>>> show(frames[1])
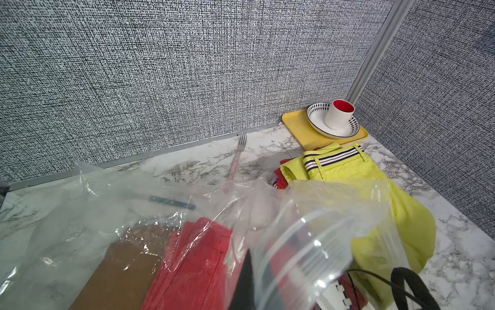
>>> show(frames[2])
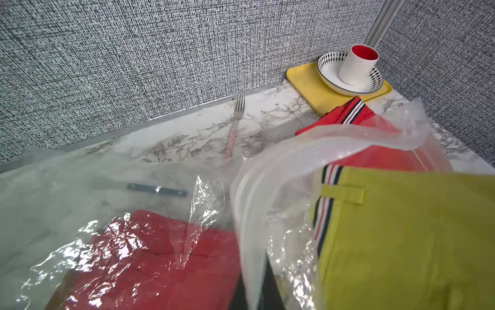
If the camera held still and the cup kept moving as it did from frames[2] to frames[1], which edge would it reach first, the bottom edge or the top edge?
the bottom edge
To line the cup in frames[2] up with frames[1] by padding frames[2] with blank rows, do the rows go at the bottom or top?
top
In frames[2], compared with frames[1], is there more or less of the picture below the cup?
more
